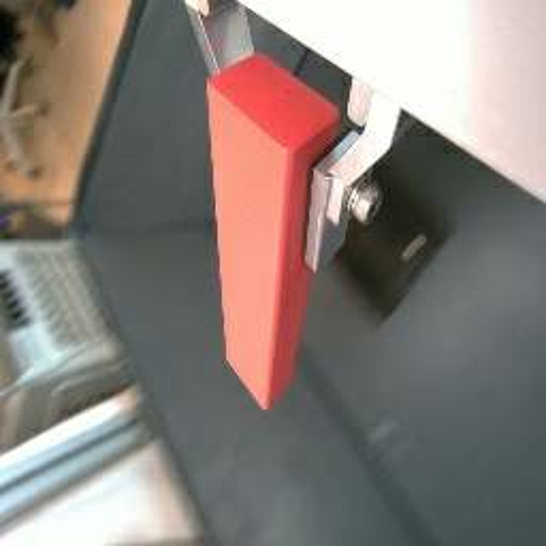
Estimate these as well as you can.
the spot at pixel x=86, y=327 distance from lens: 1014 mm
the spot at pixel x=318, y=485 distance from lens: 429 mm
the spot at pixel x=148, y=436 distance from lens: 508 mm
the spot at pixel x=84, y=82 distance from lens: 2117 mm
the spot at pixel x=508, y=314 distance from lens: 356 mm
